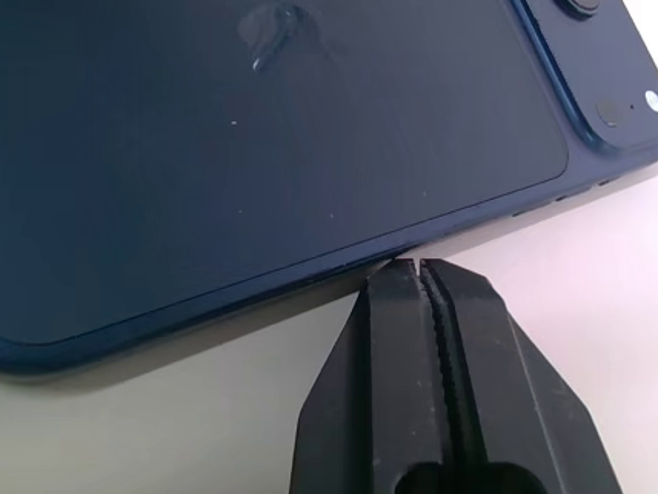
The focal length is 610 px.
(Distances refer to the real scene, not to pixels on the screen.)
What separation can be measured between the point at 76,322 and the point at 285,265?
0.096 ft

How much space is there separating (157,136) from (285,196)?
2.1cm

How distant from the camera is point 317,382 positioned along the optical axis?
0.224ft

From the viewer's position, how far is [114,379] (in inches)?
3.42

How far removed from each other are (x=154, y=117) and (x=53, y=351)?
0.118 feet

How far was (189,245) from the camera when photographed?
0.087m

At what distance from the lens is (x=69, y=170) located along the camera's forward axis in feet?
0.279

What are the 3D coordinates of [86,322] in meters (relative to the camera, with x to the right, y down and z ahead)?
(-0.031, 0.010, 0.080)

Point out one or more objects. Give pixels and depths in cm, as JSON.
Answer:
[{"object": "phone", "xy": [231, 100], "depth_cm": 9.6}]

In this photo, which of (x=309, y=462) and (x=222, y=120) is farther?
(x=222, y=120)

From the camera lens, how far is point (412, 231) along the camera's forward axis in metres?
0.102

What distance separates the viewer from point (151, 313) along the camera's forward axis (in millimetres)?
83

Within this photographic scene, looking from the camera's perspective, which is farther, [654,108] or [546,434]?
[654,108]

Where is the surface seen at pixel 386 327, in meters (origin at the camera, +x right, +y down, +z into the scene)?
(0.007, 0.009, 0.072)

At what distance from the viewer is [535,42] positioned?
13.4 cm

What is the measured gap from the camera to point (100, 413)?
8.5 centimetres

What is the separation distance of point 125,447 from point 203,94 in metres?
0.053

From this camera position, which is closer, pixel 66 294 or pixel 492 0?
pixel 66 294
